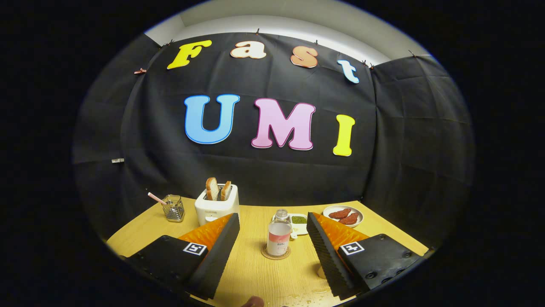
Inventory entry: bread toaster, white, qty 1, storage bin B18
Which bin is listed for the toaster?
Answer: B18
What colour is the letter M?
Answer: Pink
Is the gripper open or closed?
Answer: Open
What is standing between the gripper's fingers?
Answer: It is a small bottle with a pink and white label.
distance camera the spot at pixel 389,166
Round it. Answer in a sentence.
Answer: Seen from the camera, the spot at pixel 389,166 lies at a depth of 82cm.
